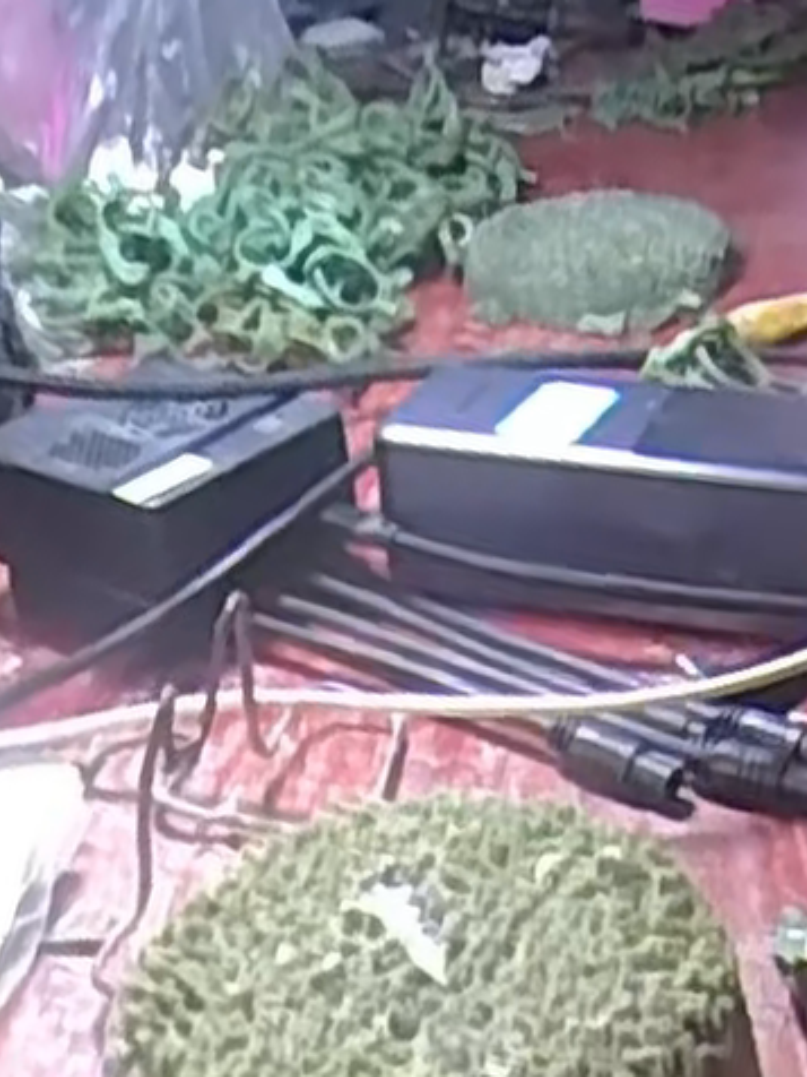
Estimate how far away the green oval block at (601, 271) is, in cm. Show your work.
Edge pixels: (463, 253), (739, 273)
True size ≈ 11.1 cm
Size in the image = √((739 - 463)² + (273 - 253)²) = 277 px
Focal length ≈ 1680 px
Depth = focal length × true size / size in the image = 1680 × 11.1 / 277 = 67.3 cm
